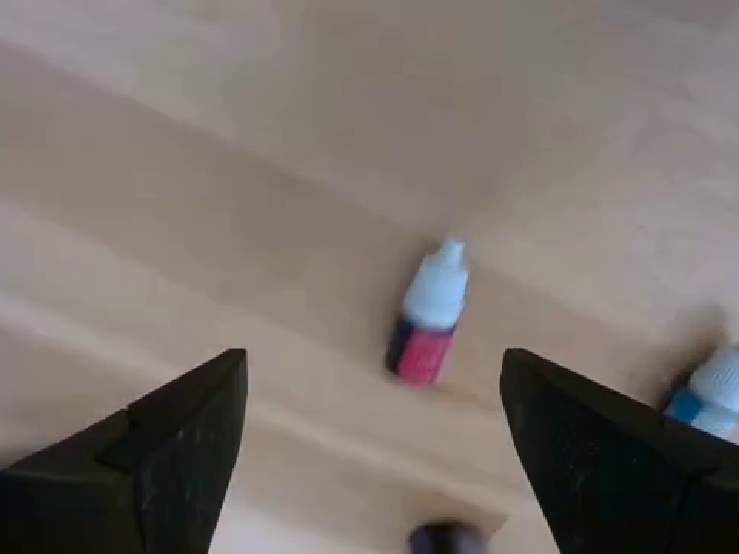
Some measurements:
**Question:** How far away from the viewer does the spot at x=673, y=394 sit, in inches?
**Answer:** 7.3in.

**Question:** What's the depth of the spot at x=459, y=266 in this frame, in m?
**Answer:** 0.159m.

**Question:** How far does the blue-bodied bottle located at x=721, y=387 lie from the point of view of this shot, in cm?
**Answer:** 17.2cm.

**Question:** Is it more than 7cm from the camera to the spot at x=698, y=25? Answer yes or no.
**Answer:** Yes.

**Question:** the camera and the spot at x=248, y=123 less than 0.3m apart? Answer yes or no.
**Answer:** Yes.

